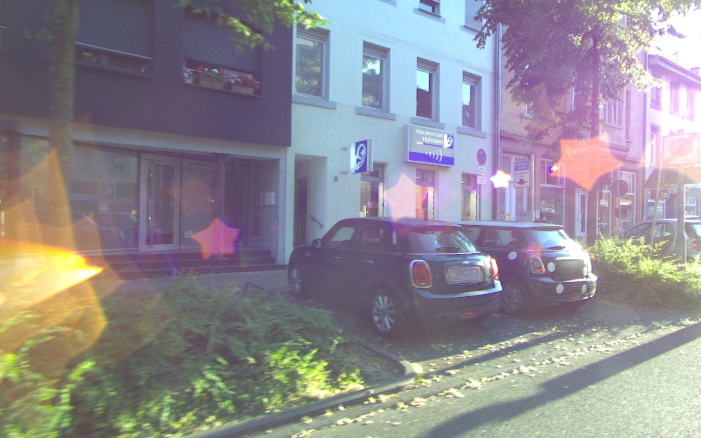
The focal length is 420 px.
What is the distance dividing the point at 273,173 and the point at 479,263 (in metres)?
6.86

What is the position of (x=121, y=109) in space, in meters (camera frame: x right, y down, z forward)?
(-4.77, -2.20, 8.46)

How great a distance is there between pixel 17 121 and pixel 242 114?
4.41 meters

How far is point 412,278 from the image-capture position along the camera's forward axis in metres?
5.02

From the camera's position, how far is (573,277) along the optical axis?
6.54 m

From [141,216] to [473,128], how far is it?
1121 centimetres

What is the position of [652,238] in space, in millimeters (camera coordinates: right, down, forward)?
(8153, 490, 11641)

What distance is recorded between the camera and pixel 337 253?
6.12 meters

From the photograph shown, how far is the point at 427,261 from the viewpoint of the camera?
5063mm

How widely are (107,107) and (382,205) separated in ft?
25.2

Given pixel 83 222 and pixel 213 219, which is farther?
pixel 213 219

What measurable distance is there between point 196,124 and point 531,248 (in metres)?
7.32

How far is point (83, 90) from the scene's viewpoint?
26.3ft

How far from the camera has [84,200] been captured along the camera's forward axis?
8760mm

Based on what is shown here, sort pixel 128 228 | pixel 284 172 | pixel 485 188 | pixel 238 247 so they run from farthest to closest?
pixel 485 188, pixel 238 247, pixel 284 172, pixel 128 228

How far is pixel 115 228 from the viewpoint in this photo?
953 cm

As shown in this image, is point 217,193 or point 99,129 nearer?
point 99,129

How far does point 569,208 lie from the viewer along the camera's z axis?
18.3 m

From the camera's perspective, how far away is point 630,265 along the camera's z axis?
27.4ft

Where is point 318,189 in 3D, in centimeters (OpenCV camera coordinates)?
(-93, -81, 1177)

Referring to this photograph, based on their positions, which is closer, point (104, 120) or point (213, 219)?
point (104, 120)

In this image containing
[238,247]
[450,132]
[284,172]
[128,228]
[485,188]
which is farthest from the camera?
[485,188]

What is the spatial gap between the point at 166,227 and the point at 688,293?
11.1 metres
